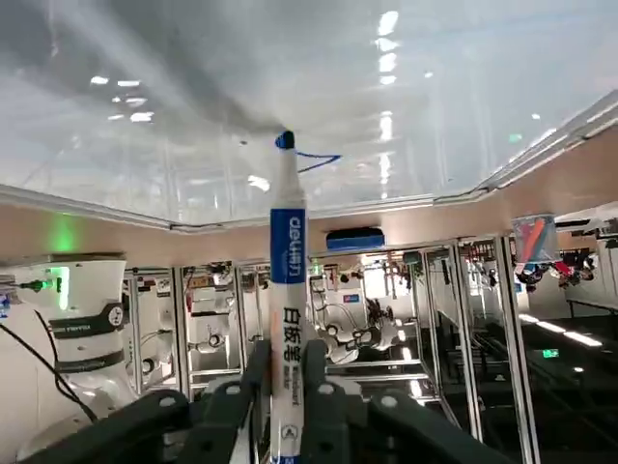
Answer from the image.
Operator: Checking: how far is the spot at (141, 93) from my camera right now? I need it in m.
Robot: 0.106 meters
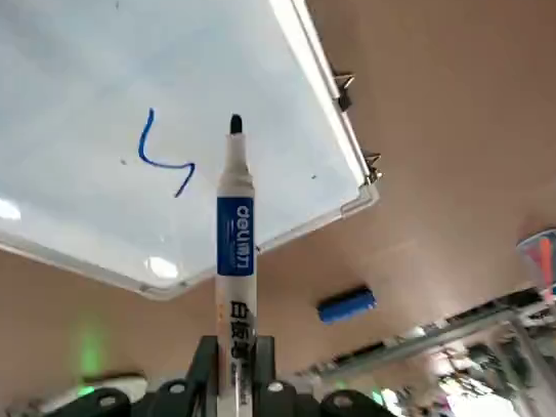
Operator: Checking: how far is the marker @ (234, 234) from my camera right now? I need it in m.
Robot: 0.135 meters
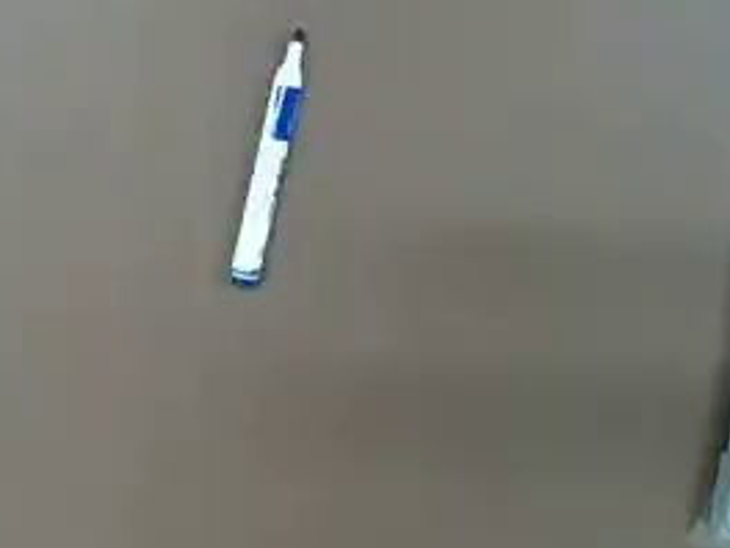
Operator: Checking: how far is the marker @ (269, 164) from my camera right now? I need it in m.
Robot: 0.552 meters
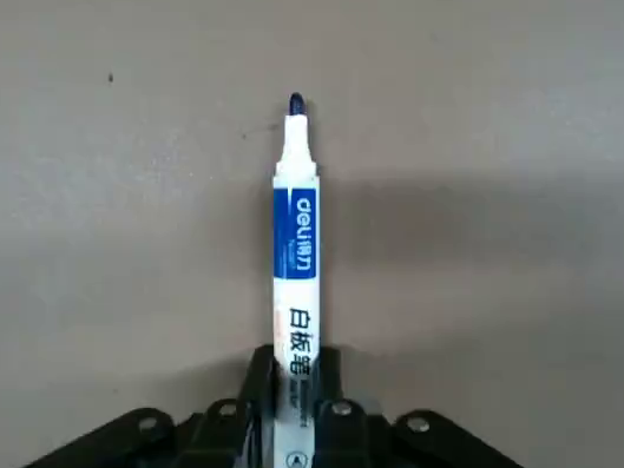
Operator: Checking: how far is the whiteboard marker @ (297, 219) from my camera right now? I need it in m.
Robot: 0.138 meters
